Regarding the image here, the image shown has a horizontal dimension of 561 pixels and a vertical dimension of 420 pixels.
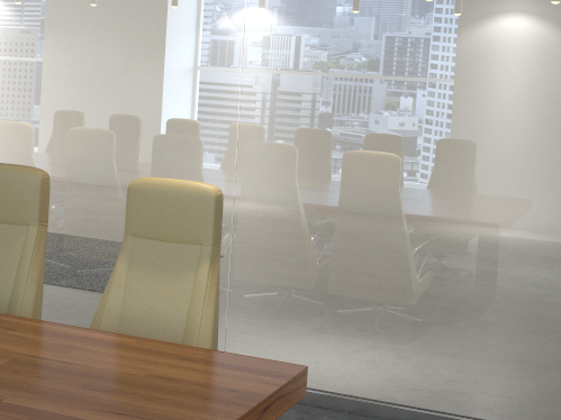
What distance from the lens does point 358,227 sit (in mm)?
5710

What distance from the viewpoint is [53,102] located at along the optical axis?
20.7ft

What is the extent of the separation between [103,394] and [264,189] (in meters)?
3.05

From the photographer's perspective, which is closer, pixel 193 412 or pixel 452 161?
pixel 193 412

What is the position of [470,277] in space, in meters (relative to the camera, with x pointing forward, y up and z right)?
(5.52, -0.36, 1.03)

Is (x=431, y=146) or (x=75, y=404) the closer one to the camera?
(x=75, y=404)

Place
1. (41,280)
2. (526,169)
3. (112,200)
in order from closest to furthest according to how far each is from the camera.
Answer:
(41,280) → (526,169) → (112,200)

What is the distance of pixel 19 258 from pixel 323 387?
221 centimetres

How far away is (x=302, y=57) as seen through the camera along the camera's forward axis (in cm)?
573

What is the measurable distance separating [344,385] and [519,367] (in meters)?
0.99

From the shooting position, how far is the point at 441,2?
17.8ft

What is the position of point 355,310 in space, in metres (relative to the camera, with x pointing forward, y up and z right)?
(5.76, -0.57, 0.42)

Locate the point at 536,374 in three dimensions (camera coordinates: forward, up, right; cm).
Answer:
(545, -86, 135)

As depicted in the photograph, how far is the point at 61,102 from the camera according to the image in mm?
6304

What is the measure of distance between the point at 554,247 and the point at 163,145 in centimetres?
235

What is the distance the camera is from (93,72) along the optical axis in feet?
20.3

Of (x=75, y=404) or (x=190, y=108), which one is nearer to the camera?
(x=75, y=404)

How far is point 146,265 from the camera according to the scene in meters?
4.23

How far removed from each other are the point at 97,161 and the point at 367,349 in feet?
6.67

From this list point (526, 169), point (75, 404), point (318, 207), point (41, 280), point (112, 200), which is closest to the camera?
point (75, 404)

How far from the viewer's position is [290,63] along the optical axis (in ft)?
18.9

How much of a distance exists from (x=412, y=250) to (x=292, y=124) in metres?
0.99

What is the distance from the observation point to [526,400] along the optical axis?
5486 millimetres
